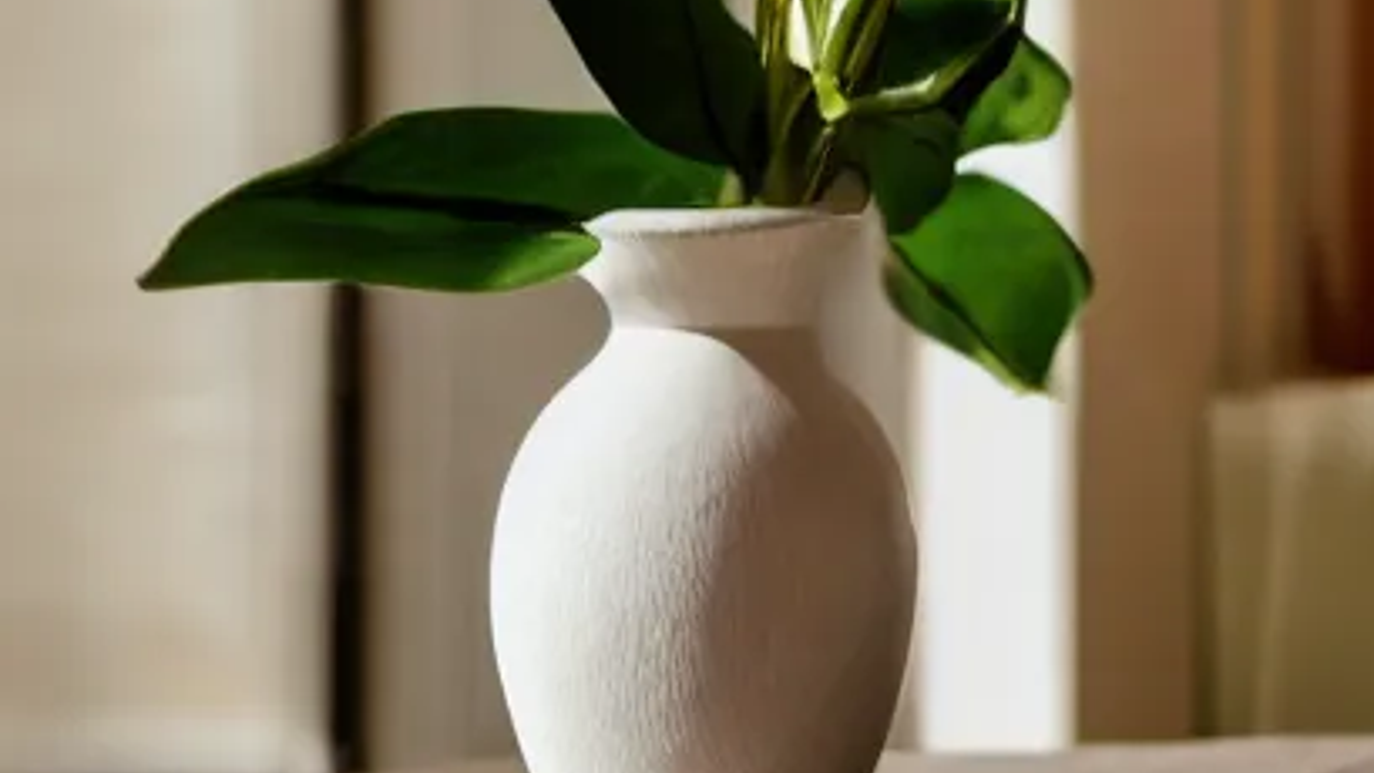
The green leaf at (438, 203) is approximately 1.5 in in width.
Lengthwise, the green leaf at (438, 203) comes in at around 4.8 in.
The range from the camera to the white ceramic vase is 32.5 in.
